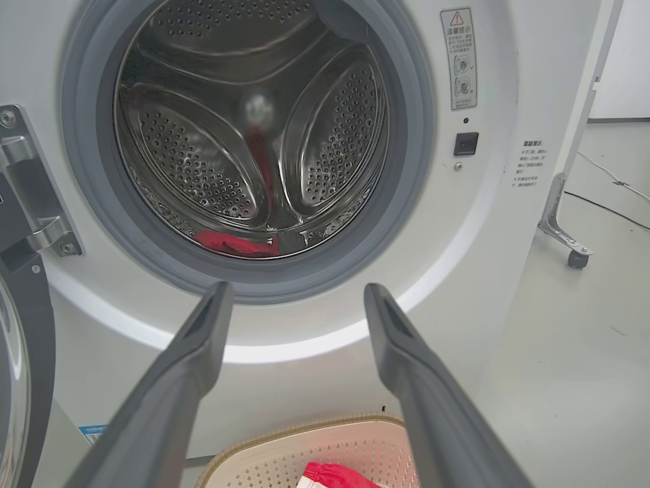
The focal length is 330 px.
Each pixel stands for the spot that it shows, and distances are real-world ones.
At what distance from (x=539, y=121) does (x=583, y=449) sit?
0.508m

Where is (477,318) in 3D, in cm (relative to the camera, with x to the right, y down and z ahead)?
(17.9, 8.9, 40.6)

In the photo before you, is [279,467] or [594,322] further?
[594,322]

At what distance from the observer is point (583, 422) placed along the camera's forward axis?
0.549m

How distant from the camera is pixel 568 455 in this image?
1.651ft

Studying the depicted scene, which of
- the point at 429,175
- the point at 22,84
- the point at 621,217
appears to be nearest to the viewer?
the point at 22,84

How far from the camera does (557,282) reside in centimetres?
88.4

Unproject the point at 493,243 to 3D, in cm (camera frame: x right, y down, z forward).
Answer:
(17.2, 0.0, 35.2)

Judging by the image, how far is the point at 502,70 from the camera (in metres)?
0.275

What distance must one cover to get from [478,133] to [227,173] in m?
0.456

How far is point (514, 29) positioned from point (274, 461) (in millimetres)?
495

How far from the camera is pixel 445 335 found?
412 mm

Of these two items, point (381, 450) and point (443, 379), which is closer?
point (443, 379)

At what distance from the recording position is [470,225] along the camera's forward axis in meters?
0.346

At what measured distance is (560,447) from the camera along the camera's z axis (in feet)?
1.684

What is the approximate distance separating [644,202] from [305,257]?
1624 mm

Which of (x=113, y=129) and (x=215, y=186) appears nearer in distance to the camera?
(x=113, y=129)

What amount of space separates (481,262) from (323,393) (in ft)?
0.819

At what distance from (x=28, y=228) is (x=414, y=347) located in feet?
1.023

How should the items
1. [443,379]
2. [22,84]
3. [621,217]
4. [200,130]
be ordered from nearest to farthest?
[443,379] → [22,84] → [200,130] → [621,217]

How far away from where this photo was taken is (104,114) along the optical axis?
0.847 feet

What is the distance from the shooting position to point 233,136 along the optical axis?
60.5 centimetres

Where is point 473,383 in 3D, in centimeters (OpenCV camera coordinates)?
(20.6, 19.5, 47.9)
